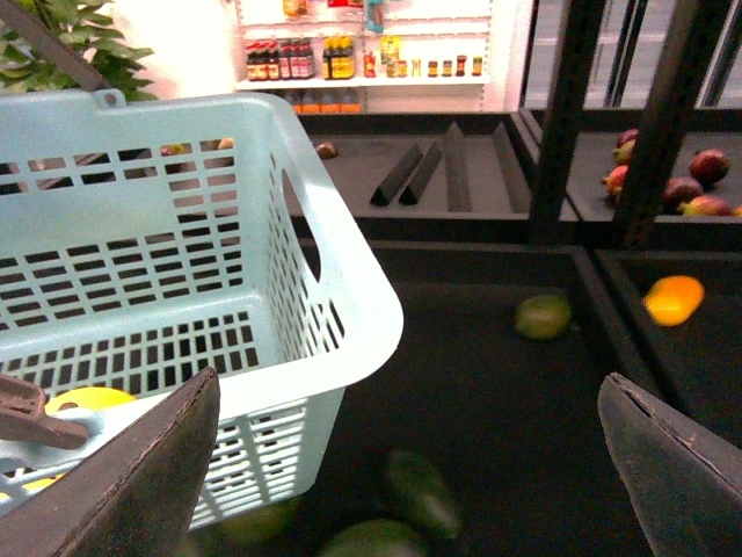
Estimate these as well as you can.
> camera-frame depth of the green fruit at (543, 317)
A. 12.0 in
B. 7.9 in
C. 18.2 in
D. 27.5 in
D
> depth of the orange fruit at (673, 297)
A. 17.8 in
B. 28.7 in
B
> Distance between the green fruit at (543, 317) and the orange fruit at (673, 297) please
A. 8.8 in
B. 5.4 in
A
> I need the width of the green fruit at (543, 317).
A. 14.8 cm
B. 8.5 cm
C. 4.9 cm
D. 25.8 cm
B
